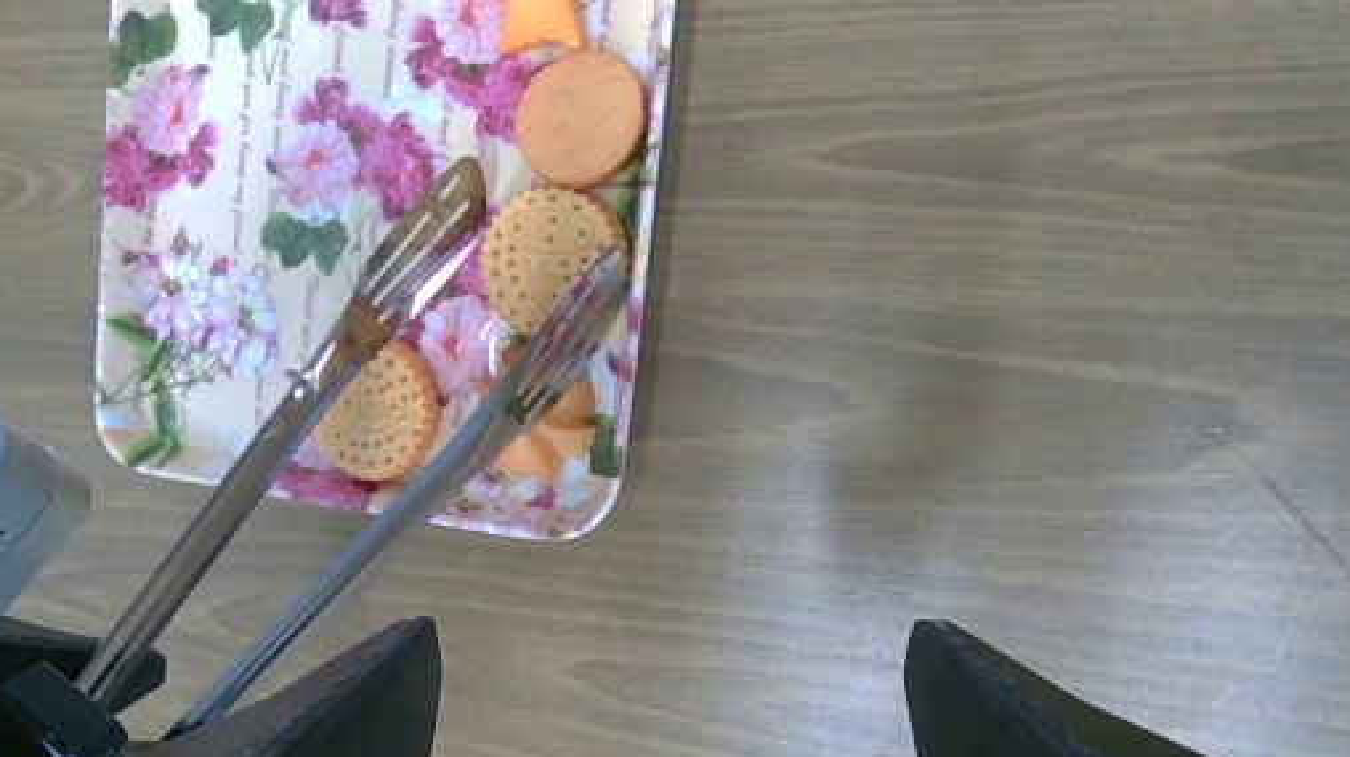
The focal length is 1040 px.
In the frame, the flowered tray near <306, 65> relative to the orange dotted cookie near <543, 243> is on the left.
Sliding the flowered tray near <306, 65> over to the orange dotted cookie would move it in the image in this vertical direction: down.
